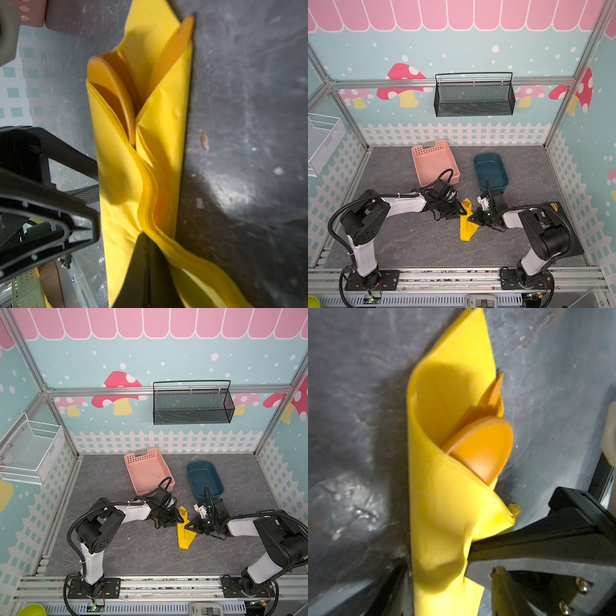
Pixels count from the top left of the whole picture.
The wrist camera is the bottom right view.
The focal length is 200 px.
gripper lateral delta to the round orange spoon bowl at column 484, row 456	Right by 1.6 centimetres
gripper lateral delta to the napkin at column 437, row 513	Left by 0.4 centimetres
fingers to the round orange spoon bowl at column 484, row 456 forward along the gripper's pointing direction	1.5 centimetres
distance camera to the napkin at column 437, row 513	8.0 centimetres
